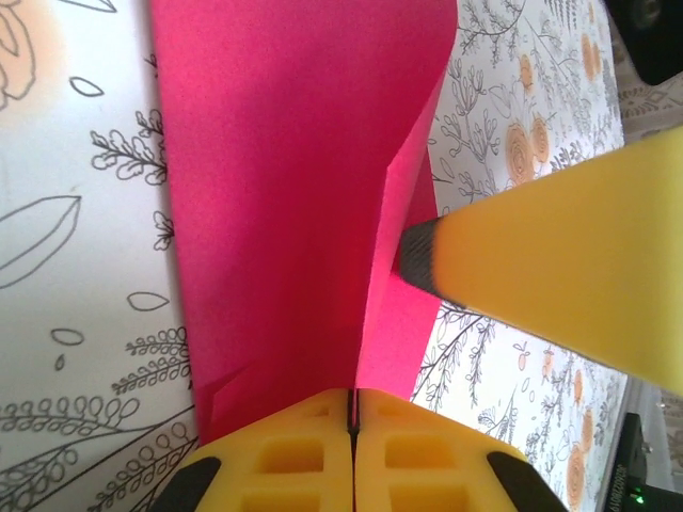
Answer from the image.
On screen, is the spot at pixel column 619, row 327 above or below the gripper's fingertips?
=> above
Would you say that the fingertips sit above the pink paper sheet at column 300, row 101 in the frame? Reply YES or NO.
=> NO
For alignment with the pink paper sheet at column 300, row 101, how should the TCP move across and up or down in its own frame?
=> left by 0.5 in, up by 2.5 in
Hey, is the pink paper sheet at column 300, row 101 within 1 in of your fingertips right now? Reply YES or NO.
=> NO
